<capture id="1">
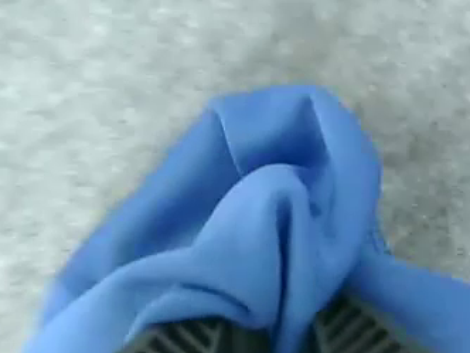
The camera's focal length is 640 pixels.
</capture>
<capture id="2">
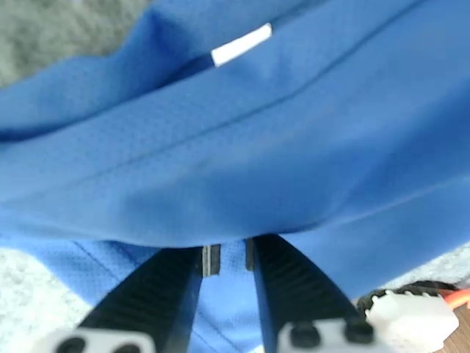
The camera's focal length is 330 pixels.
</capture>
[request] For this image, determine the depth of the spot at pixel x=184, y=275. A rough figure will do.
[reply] 0.10 m
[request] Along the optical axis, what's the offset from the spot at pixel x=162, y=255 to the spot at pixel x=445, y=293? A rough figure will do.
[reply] 0.10 m
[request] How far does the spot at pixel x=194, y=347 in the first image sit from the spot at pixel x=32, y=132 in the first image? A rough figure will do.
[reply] 0.20 m
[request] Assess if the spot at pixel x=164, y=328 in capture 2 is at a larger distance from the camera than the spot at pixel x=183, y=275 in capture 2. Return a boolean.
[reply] false
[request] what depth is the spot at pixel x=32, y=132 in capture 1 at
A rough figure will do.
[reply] 0.28 m
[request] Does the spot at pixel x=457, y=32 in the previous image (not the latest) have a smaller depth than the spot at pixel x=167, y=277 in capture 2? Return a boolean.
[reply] false
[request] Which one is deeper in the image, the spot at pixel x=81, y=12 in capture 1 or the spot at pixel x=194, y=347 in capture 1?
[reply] the spot at pixel x=81, y=12 in capture 1
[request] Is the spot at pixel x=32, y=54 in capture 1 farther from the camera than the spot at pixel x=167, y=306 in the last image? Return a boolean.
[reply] true
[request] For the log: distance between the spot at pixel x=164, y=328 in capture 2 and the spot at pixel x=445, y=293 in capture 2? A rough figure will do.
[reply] 0.20 m
